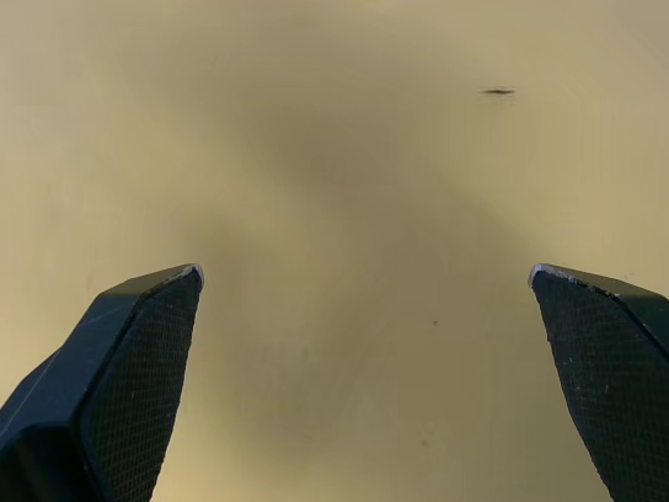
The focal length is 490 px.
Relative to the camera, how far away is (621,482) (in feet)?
0.244

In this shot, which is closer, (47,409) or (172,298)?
(47,409)

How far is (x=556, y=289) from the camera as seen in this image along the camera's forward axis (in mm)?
96

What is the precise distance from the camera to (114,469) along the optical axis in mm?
62

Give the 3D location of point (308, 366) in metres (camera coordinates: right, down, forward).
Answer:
(-0.007, 0.030, 0.125)

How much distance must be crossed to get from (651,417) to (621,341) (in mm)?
12

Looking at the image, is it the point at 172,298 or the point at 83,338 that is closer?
the point at 83,338

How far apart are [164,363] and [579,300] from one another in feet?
0.240

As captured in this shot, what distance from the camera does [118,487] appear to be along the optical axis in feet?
0.207

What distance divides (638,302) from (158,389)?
3.01 inches

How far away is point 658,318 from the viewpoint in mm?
72

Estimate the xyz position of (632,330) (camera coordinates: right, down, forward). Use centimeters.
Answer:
(4.4, 1.2, 7.2)

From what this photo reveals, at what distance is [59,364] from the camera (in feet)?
0.201

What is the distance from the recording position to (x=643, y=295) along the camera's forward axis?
7.7 cm

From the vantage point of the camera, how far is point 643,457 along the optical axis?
0.228ft

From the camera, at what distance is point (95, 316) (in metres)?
0.069

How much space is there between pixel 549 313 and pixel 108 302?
0.082 m

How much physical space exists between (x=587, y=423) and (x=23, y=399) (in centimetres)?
8.6

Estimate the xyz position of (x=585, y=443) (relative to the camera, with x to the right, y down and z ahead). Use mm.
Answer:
(43, 33, 85)

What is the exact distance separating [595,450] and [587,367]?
1.3 centimetres
